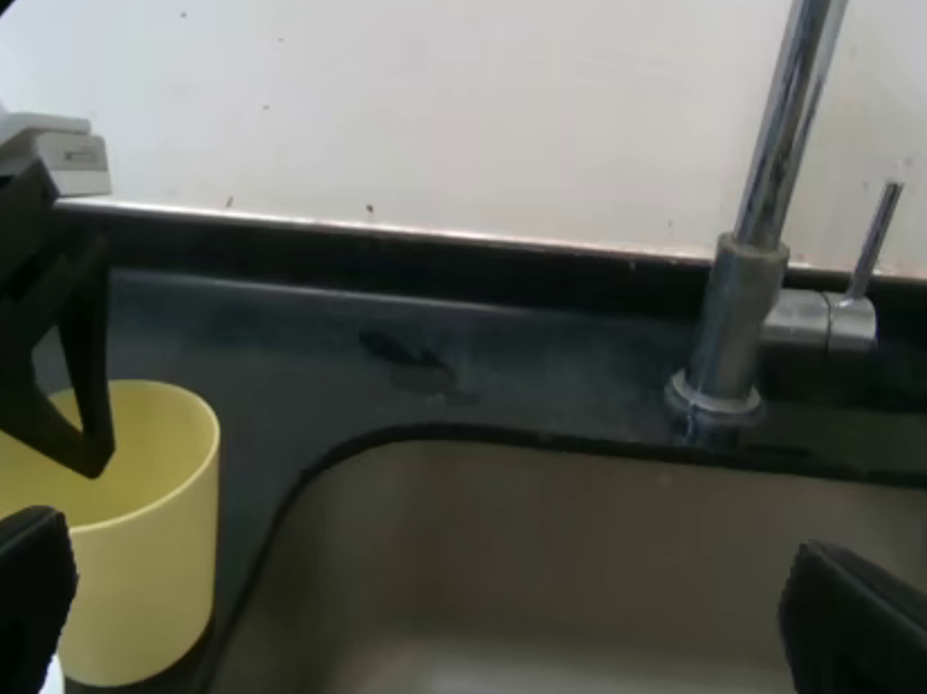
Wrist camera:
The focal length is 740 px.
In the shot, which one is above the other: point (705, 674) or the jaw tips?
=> the jaw tips
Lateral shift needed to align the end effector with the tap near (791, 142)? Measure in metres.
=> right by 0.170 m
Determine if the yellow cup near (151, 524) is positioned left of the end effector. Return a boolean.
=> true
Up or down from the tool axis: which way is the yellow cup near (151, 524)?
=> down
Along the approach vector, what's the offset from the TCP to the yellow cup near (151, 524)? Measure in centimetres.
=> 9.5 cm
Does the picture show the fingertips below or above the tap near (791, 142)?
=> below
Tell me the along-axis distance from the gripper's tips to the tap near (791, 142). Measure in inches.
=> 11.1 in
